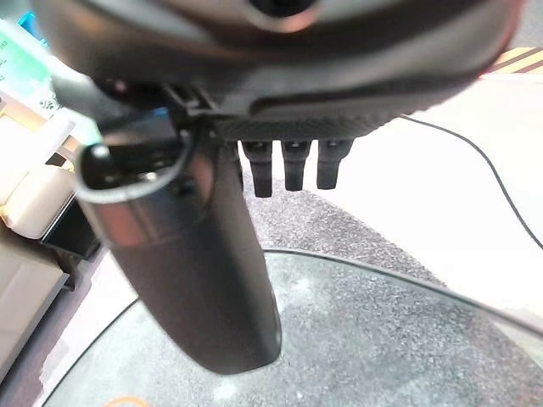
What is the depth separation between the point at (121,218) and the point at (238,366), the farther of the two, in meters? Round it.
0.03
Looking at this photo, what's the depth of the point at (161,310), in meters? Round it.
0.09
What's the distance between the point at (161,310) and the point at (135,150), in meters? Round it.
0.06
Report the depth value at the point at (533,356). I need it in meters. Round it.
0.25
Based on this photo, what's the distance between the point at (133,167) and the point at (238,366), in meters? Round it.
0.09
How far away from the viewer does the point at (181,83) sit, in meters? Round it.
0.07
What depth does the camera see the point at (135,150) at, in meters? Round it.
0.08
